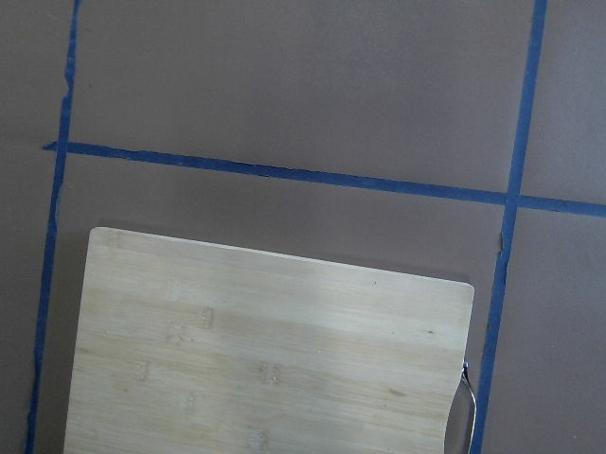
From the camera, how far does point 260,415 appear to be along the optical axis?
0.381m

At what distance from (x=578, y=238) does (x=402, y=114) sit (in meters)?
0.183

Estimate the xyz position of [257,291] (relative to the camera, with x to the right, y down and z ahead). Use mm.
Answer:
(-41, 58, 381)

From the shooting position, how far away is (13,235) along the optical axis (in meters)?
0.412

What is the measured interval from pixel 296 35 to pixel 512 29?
18.5 cm

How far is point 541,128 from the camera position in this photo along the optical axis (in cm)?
37.3

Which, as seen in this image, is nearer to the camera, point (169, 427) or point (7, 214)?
point (169, 427)

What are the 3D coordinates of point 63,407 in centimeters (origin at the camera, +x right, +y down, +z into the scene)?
(-22.6, 17.1, 41.0)

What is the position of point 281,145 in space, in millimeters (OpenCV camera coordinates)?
(-20, -72, 391)

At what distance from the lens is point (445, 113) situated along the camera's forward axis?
37.9cm

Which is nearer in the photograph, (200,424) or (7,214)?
(200,424)

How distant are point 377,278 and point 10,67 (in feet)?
1.287

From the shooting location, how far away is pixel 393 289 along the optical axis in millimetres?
372

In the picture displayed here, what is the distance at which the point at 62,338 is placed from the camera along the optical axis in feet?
1.340

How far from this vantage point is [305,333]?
0.377m

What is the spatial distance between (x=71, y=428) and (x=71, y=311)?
0.345 ft

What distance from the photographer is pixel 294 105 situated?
39.0 cm

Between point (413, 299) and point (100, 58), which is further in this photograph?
point (100, 58)

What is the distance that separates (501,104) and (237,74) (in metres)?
0.232

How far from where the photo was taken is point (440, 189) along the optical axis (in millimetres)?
380

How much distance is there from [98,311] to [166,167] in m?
0.142
